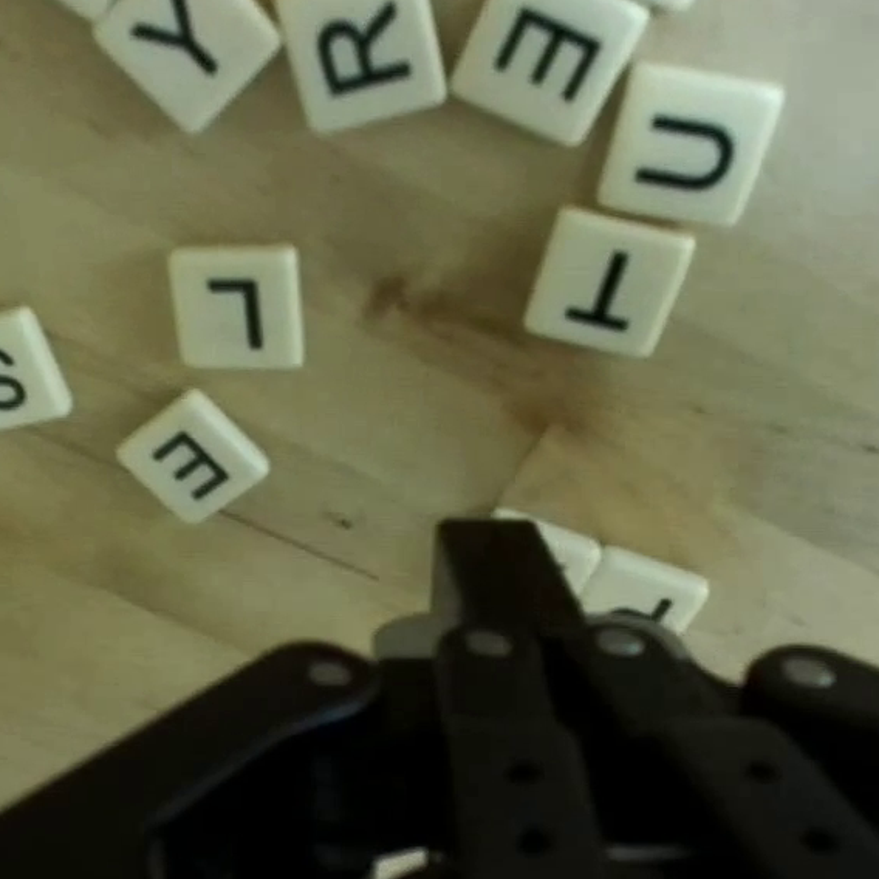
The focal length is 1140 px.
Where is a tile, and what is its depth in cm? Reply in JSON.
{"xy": [553, 39], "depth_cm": 14.1}
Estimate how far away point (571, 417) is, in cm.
17.5
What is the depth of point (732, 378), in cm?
16.7
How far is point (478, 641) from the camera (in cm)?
12.7
